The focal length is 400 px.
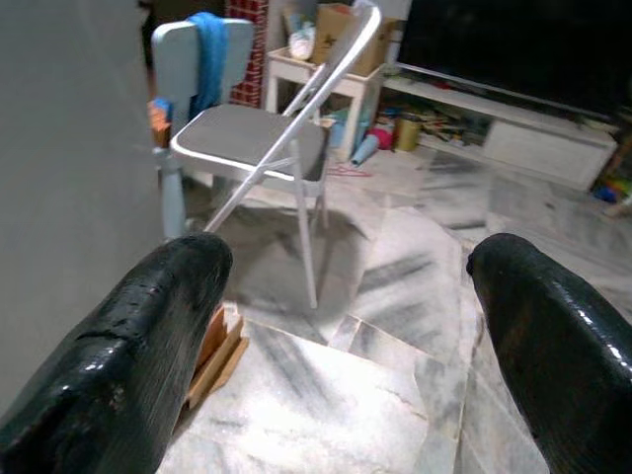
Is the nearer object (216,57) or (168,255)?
(168,255)

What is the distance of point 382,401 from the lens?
94.1 cm

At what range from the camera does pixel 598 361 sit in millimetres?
61

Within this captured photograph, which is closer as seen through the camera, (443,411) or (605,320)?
(605,320)

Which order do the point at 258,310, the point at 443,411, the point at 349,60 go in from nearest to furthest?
the point at 349,60 → the point at 443,411 → the point at 258,310

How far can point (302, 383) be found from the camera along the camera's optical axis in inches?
37.26

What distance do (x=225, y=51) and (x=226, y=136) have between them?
25.8cm

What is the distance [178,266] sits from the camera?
73 mm

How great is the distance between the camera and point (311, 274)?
106.3 centimetres

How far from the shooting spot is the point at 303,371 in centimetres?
97.0

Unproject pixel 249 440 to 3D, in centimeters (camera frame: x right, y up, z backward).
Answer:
(-13.8, -43.3, -82.8)

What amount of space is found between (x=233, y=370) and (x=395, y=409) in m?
0.389

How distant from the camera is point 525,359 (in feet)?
0.260

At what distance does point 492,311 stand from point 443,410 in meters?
0.981

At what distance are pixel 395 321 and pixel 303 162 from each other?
0.528 metres

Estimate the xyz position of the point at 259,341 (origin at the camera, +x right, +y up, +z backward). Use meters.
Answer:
(-0.144, -0.278, -1.020)

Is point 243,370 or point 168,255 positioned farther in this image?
point 243,370

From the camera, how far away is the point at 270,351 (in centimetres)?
100.1

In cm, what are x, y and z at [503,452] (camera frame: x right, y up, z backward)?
(41.5, -49.0, -88.6)

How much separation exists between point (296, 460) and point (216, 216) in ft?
1.853

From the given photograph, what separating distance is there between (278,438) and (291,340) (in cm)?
25.3

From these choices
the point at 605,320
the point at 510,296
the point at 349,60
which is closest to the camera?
the point at 605,320

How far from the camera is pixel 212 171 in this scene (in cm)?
93.5
